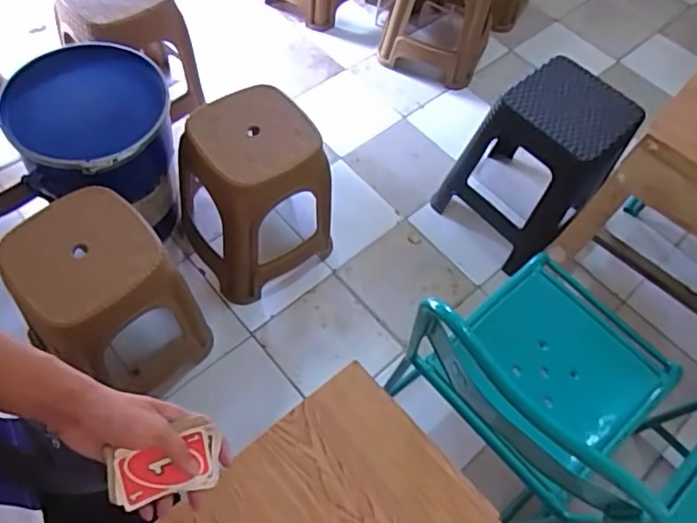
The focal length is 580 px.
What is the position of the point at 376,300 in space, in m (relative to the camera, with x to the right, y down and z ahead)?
(0.076, 0.105, 1.603)

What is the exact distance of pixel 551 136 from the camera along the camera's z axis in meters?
1.34

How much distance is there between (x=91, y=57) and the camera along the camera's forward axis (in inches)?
51.64

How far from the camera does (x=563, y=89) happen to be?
1.40 metres

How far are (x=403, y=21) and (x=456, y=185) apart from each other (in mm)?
581

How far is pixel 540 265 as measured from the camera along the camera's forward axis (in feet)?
3.93

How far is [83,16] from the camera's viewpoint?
1371 mm

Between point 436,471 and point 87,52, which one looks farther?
point 87,52

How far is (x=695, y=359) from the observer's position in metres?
1.57

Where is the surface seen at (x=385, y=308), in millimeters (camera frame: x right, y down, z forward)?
(99, 127, 1608)

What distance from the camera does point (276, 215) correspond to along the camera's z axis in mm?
1538

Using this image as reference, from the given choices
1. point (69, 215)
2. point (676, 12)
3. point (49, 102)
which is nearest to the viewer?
point (69, 215)

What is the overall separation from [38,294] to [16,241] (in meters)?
0.13

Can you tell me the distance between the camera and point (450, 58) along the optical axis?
1951 millimetres

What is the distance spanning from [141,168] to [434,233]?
2.815 ft

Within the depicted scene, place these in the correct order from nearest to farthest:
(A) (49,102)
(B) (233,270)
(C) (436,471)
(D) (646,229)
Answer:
(C) (436,471)
(A) (49,102)
(B) (233,270)
(D) (646,229)

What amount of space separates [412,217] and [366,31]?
82.0cm

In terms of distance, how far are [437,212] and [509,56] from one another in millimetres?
769

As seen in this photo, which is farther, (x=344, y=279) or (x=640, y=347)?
(x=344, y=279)

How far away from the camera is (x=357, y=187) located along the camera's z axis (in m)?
1.77

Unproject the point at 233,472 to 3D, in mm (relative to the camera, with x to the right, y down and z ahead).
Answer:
(-140, 255, 705)

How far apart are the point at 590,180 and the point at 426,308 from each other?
787 mm

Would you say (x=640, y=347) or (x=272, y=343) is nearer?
(x=640, y=347)
